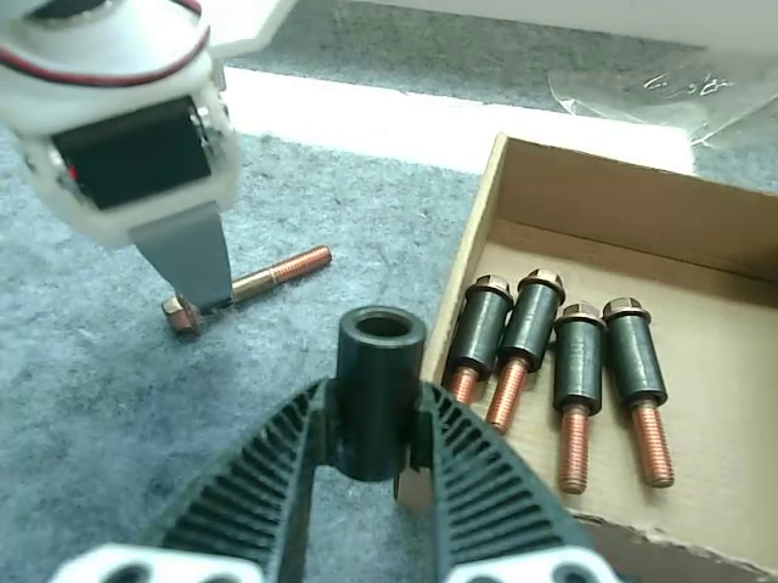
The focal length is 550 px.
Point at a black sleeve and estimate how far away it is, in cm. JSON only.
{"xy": [381, 352], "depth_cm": 11.3}
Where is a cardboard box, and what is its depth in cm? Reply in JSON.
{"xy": [608, 193], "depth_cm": 24.9}
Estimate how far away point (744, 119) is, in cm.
31.7
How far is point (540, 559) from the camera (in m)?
0.076
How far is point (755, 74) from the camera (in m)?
0.331
